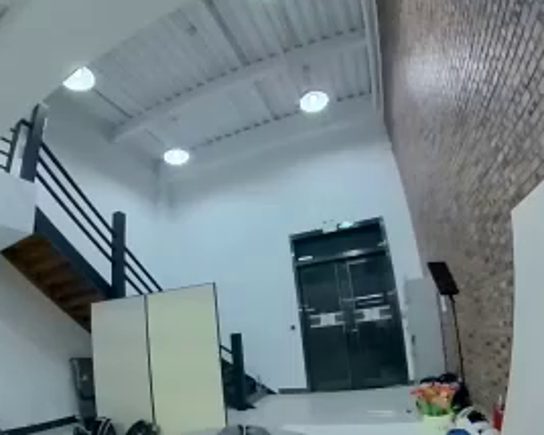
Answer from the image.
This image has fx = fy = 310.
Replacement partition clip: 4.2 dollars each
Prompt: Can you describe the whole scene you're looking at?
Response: I'm looking up into a tall room with white walls, a ribbed ceiling with round lights and a brick wall on the right. A staircase with a dark railing is on the left, near some pale panels, and there are dark double doors at the back. Some colourful items sit near the bottom right, close to a thin black stand.

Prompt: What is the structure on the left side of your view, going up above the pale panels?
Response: It is a staircase with a dark railing.

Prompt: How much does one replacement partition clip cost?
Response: One replacement partition clip costs 4.2 dollars.

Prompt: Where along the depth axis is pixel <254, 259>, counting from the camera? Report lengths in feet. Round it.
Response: 22 ft.

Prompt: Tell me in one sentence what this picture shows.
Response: It shows a high-ceilinged indoor space with a staircase, dark double doors, pale partition panels and a brick wall.

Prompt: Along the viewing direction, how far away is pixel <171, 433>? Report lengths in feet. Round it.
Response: 9 ft.

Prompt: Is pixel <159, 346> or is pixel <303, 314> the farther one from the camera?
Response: Pixel <303, 314>.

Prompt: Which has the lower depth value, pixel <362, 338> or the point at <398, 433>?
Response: The point at <398, 433>.

